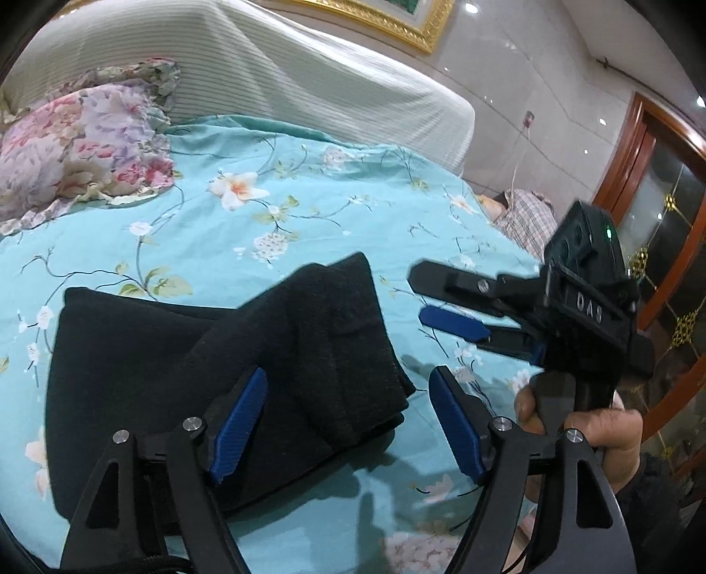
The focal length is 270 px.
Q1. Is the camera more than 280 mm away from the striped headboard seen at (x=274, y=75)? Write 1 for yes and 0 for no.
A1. 1

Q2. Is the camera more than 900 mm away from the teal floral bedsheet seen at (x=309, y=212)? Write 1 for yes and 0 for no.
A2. 0

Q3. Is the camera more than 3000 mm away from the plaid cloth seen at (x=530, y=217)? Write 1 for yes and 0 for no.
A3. 0

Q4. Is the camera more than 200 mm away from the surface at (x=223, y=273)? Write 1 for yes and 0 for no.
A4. 1

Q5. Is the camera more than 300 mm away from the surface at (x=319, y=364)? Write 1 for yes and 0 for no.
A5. 0

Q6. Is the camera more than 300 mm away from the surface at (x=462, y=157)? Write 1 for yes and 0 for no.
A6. 1

